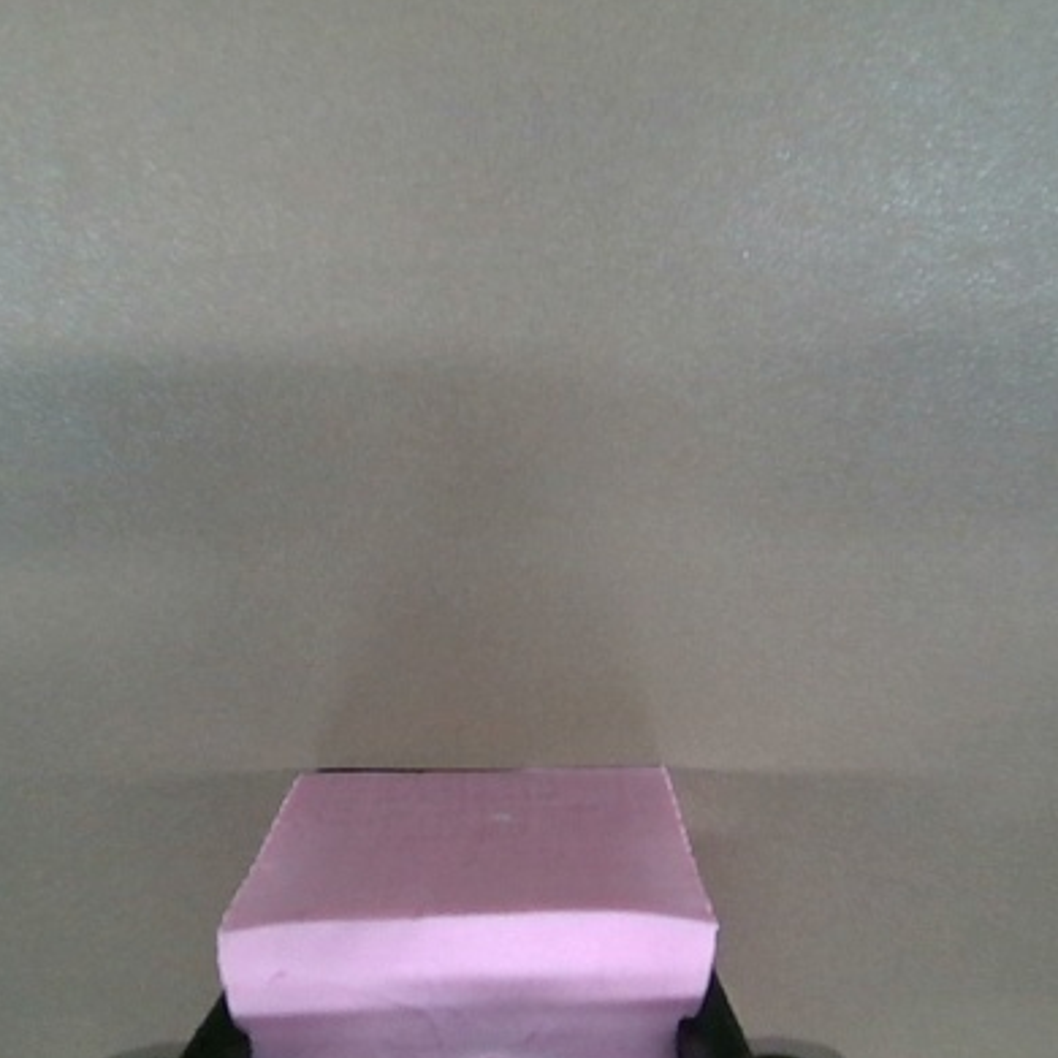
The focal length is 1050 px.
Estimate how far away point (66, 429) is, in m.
0.170
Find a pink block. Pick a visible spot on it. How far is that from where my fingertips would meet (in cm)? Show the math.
Where the fingertips would meet: pixel (479, 980), depth: about 16.4 cm
Pink block: pixel (467, 958), depth: about 12.7 cm
Ahead = object depth - fingertip depth = 12.7 - 16.4 = -3.7 cm
Right of the fingertips: about 0.1 cm
Down from the fingertips: about -1.6 cm
Straight-line distance = sqrt(ahead^2 + right^2 + down^2) = sqrt((-3.7)^2 + 0.1^2 + (-1.6)^2) = 4.0 cm
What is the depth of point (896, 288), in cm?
16.2
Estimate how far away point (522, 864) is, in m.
0.143
